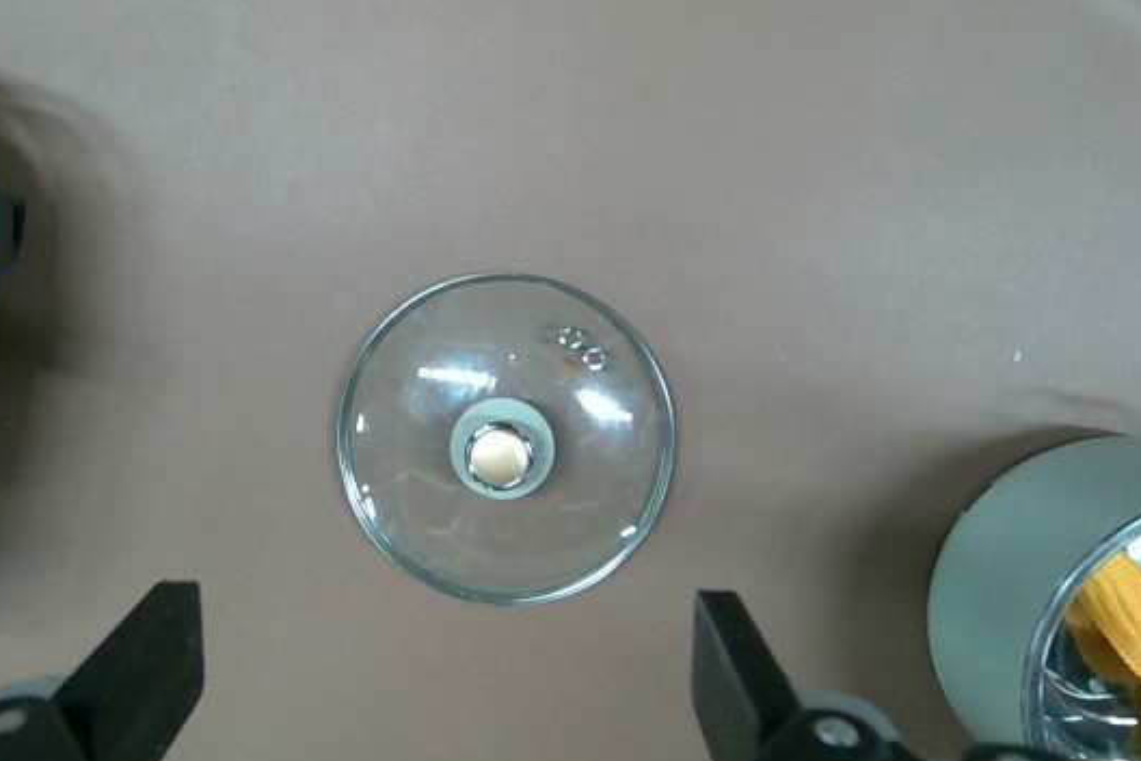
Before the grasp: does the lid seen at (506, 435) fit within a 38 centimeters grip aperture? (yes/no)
yes
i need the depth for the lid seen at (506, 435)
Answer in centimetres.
54.8
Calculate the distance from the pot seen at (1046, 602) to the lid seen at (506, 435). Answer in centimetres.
32.3
